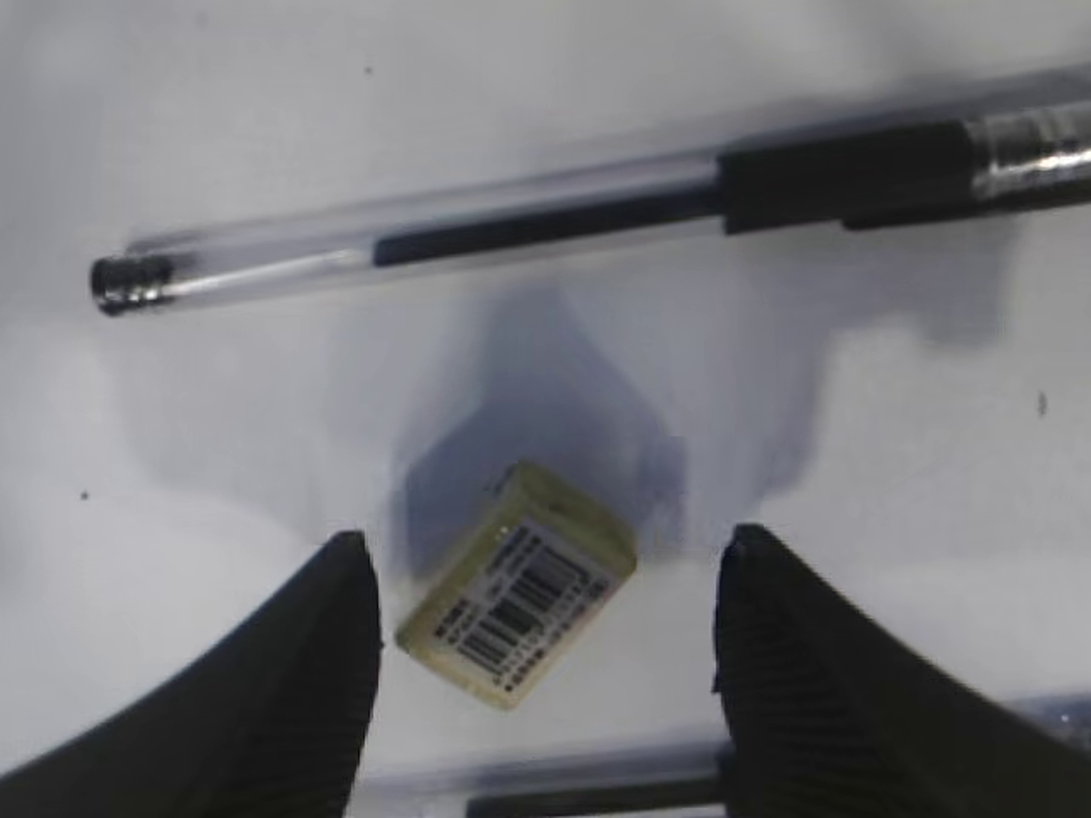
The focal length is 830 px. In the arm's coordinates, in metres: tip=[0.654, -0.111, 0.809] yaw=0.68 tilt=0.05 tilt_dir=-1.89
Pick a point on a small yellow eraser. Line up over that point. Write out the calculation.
Small yellow eraser: at (517, 609)
Going straight down, the gripper lands at: (540, 551)
Gap right in the picture: about -0.003 m
Gap up in the picture: about -0.007 m
Picture right, in the arm's axes = (cos(yaw), sin(yaw)) = (cos(0.68), sin(0.68)) = (0.778, 0.629)
Picture up, in the arm's axes = (-sin(yaw), cos(yaw)) = (-0.629, 0.778)
Move = gap right * picture right + gap up * picture up = -0.003 * (0.778, 0.629) + (-0.007) * (-0.629, 0.778) = (0.002, -0.007) m
Goal = tip + move = (0.654, -0.111) + (0.002, -0.007) = (0.656, -0.118) m
Distance to move = sqrt(0.002^2 + (-0.007)^2) = 0.007 m
Lined up before moving (within 0.02 m)? 0.007 < 0.02, so yes
